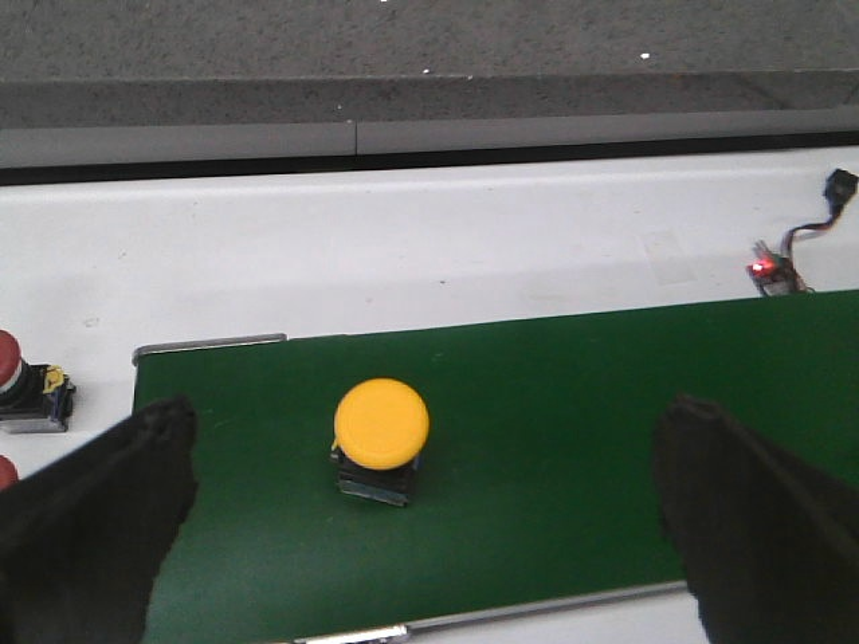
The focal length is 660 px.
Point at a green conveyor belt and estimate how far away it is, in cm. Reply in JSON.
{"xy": [532, 509], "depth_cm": 32.5}
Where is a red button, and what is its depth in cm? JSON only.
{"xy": [10, 349], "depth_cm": 33.4}
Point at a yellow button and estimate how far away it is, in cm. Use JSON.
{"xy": [383, 416], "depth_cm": 28.2}
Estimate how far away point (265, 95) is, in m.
0.429
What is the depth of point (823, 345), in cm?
38.5
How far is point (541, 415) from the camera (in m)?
0.350
